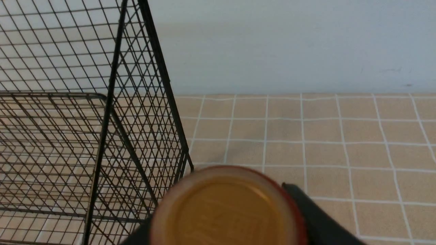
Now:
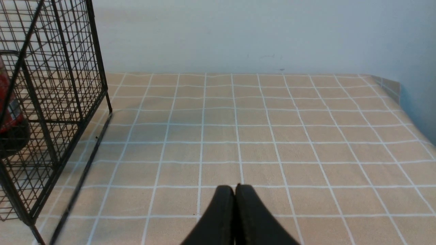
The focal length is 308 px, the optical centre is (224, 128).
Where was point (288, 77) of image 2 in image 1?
[419, 100]
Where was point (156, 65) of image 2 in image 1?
[239, 86]
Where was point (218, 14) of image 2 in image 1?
[325, 24]
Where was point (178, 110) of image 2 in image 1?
[273, 167]
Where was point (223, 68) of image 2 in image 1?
[325, 87]
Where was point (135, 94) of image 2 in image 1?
[217, 134]
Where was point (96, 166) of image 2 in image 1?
out of view
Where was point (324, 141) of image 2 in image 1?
out of view
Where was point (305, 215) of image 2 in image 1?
out of view
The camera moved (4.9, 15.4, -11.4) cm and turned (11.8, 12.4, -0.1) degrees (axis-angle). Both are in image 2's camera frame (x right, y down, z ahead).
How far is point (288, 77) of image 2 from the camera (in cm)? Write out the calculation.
Same point in image 1: (419, 100)
Lens distortion: small
With the camera's turn undone = (419, 100) rotated by (-11.8, -12.4, 0.1) degrees = (336, 164)
Disparity in y = 164 − 77 = 87 px
Pixels from centre = 164 − 128 = 36 px
Depth = (focal length × move down − pixels from centre × move ahead) / disparity = (308 × 15.4 − 36 × (-11.4)) / 87 = (4743.2 − (-410.4)) / 87 = 5153.6 / 87 = 59.2 cm
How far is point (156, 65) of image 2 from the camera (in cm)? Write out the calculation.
Same point in image 1: (239, 86)
Lens distortion: small
With the camera's turn undone = (239, 86) rotated by (-11.8, -12.4, 0.1) degrees = (172, 150)
Disparity in y = 150 − 65 = 85 px
Pixels from centre = 150 − 128 = 22 px
Depth = (focal length × move down − pixels from centre × move ahead) / disparity = (308 × 15.4 − 22 × (-11.4)) / 85 = (4743.2 − (-250.8)) / 85 = 4994 / 85 = 58.8 cm
